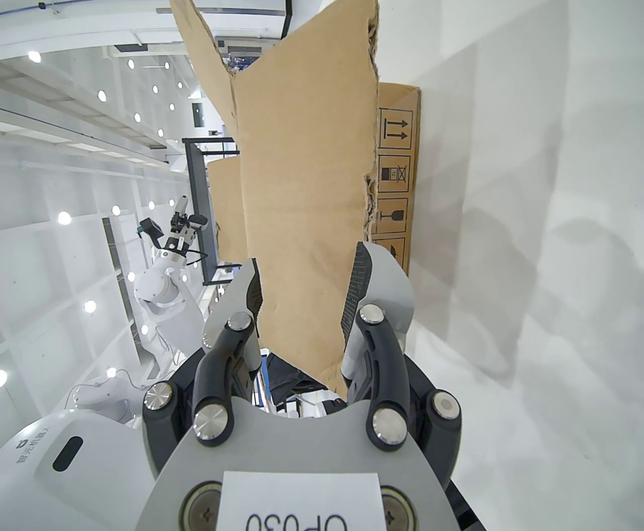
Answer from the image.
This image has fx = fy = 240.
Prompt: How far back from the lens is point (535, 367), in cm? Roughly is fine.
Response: Looks like 13cm.

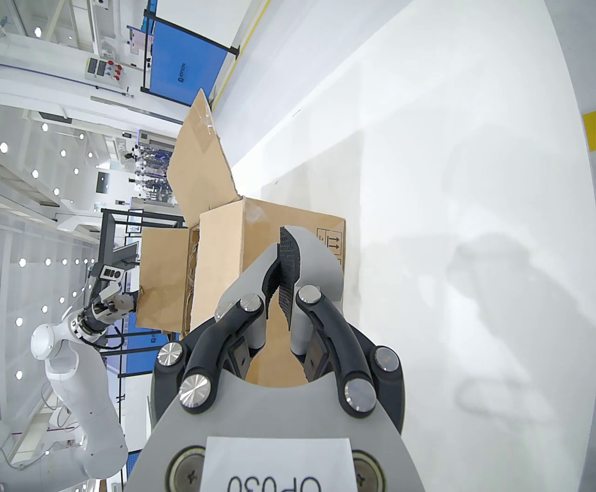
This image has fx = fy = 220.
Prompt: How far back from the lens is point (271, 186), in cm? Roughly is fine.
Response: Looks like 53cm.

